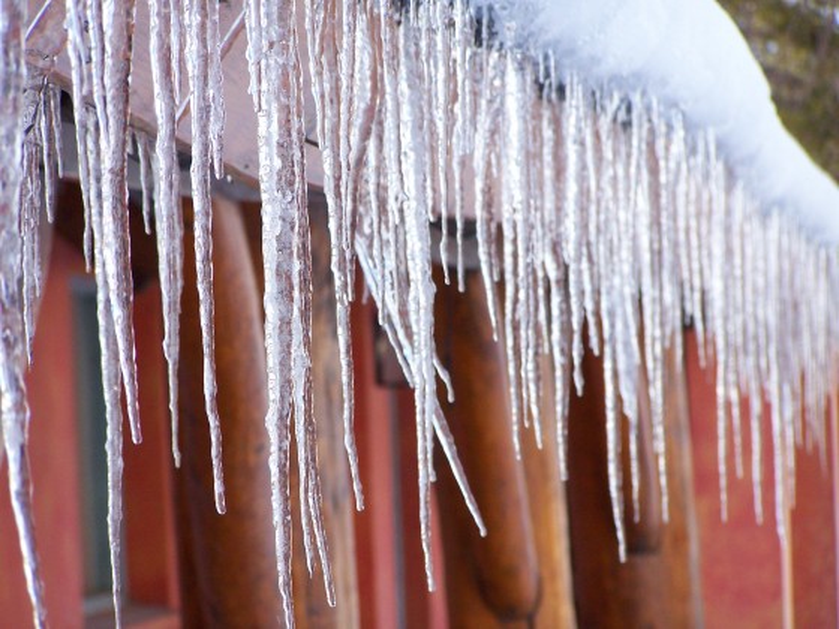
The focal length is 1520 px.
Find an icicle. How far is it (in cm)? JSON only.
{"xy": [417, 280], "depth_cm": 158.5}
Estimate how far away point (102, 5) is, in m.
1.234
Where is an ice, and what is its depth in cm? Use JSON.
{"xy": [144, 177], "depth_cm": 183.5}
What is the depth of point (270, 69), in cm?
131.5
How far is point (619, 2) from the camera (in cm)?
168.3
